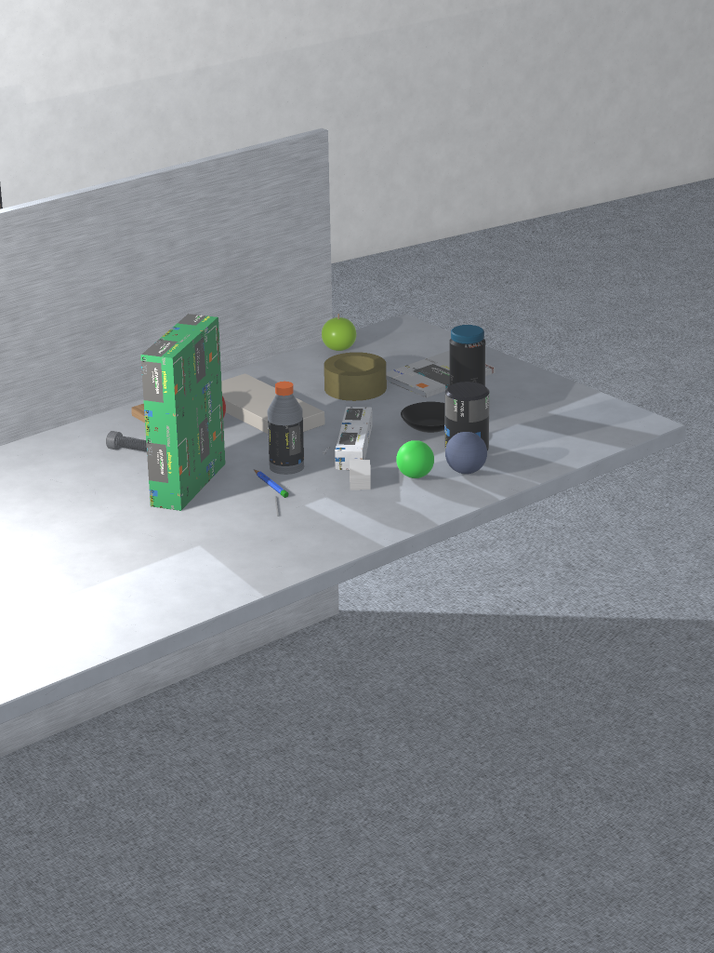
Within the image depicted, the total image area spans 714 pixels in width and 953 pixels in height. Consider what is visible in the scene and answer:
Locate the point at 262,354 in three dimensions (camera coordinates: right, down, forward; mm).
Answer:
(-190, -246, 4326)

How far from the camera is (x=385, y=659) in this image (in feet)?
14.87

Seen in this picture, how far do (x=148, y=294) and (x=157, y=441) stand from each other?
75.3 cm

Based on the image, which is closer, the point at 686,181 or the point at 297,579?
the point at 297,579

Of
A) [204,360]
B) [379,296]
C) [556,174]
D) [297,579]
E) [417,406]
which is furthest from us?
[556,174]

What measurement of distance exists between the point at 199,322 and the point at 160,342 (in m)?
0.10

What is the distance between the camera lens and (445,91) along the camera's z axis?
6758mm

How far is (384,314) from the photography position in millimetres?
6356

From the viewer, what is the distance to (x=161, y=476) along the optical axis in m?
3.42

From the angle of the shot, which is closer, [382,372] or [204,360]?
[204,360]

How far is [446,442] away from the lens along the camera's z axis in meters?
3.61

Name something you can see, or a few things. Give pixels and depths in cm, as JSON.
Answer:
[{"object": "can", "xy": [467, 410], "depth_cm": 356.2}, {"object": "book", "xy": [426, 375], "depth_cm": 389.8}]

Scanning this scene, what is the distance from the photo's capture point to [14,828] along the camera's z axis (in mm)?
3993

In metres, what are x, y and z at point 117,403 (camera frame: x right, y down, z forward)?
(-0.459, -0.140, 4.123)

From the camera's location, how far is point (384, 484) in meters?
3.51

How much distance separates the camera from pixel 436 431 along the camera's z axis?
3.68m

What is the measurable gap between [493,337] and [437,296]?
14.60 inches

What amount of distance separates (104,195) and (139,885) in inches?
49.23
